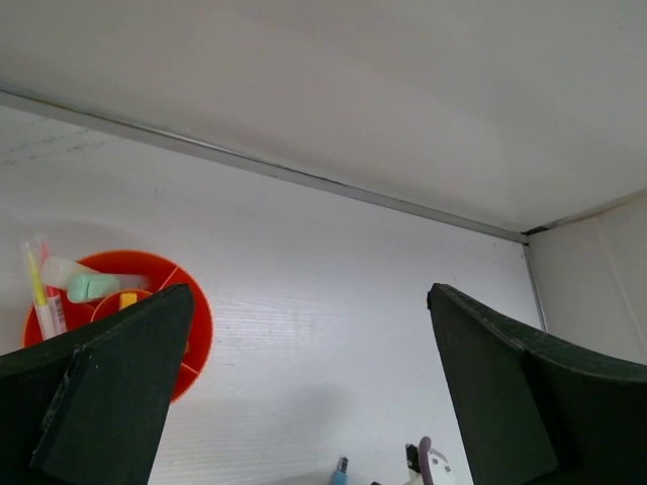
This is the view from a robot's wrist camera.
Camera distance of the surface at (455, 161)?
A. 0.634 meters
B. 1.024 meters
-> A. 0.634 meters
Is the surface at (139, 90) at less than 1.1 meters from the camera?
A. Yes
B. No
-> A. Yes
What's the distance from my viewpoint to the surface at (52, 364)?
A. 0.075 meters
B. 0.136 meters
-> A. 0.075 meters
what is distance of the surface at (314, 86) to the camera
A. 0.231 meters
B. 0.469 meters
-> B. 0.469 meters
depth of the surface at (536, 230)
A. 0.989 meters
B. 0.514 meters
-> A. 0.989 meters
Can you tell how far the surface at (273, 24) is from the camera?
A. 0.386 meters
B. 0.224 meters
-> A. 0.386 meters
